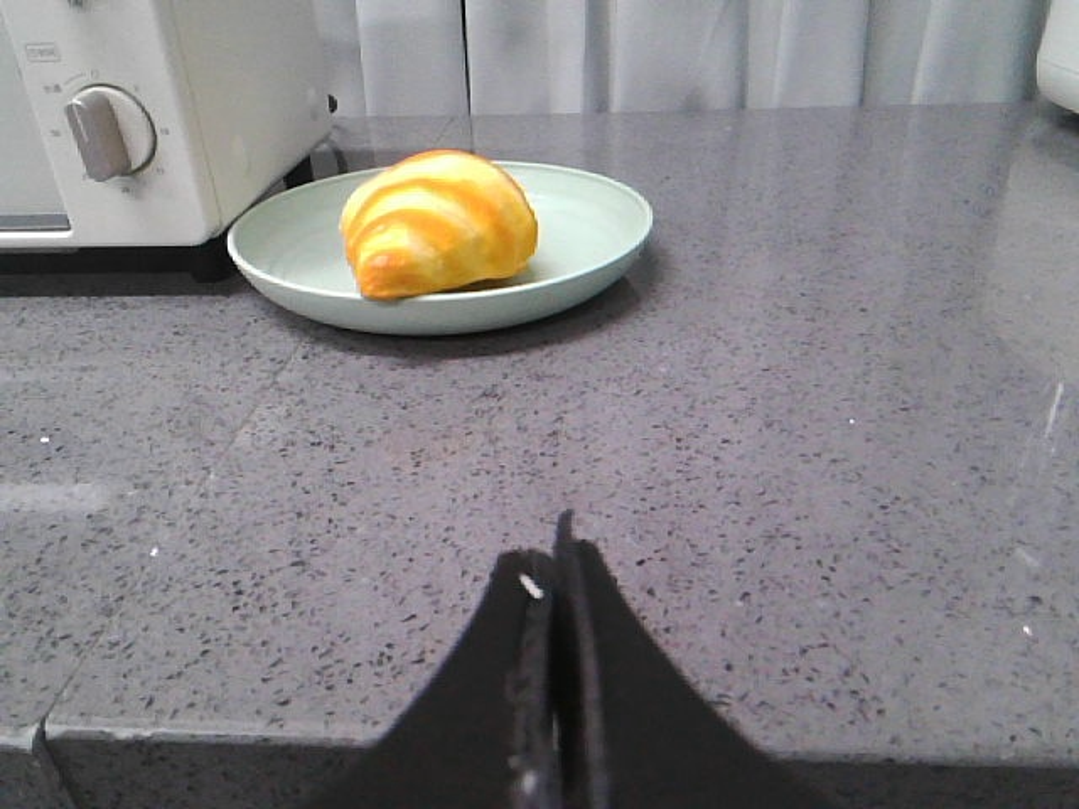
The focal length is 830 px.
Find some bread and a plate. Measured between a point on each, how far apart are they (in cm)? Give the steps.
Bread: at (440, 223), depth ~ 31.4 cm
Plate: at (287, 248), depth ~ 40.6 cm
Offset across the image ~ 8.5 cm
Depth offset = 40.6 - 31.4 = 9.2 cm
Distance = sqrt(offset across the image**2 + depth offset**2) = sqrt(8.5**2 + 9.2**2) = 12.5 cm
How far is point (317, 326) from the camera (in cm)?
35.8
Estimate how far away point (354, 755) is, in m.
0.18
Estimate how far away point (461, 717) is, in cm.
7.4
